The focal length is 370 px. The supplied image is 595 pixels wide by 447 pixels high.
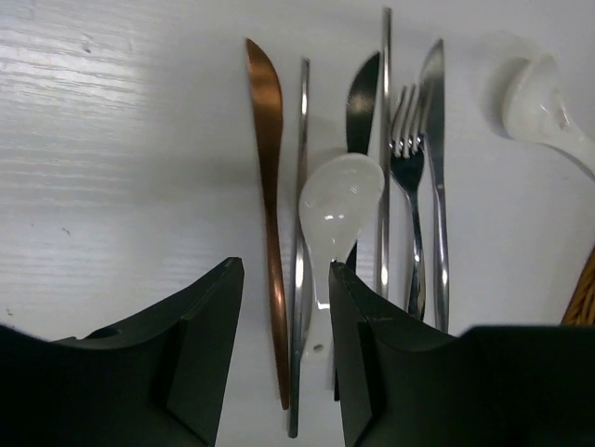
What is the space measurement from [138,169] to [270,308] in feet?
0.336

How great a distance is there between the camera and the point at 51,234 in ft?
0.534

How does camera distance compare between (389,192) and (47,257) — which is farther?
(389,192)

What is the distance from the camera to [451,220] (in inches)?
9.00

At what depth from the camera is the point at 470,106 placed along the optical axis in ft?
0.675

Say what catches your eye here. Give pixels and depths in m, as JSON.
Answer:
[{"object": "fork", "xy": [409, 186], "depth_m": 0.209}, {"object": "copper knife", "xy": [267, 186], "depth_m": 0.184}, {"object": "silver knife", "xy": [436, 168], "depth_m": 0.211}, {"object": "slim silver stick", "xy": [299, 234], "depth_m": 0.197}, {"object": "white ceramic spoon", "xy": [339, 199], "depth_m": 0.183}]

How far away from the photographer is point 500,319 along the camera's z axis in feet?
0.904

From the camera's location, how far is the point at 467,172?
220 mm

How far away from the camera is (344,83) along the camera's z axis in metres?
0.180

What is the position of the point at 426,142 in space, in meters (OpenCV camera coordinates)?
(0.072, -0.047, 0.205)

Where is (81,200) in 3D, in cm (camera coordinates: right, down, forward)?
(-9.7, -1.2, 16.2)

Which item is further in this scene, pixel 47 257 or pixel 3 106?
pixel 47 257

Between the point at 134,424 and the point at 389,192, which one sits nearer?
the point at 134,424

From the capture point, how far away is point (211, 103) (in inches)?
6.49

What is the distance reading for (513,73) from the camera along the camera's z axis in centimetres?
20.7

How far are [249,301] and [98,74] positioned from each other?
0.428 ft

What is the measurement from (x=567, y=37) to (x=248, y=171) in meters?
0.201
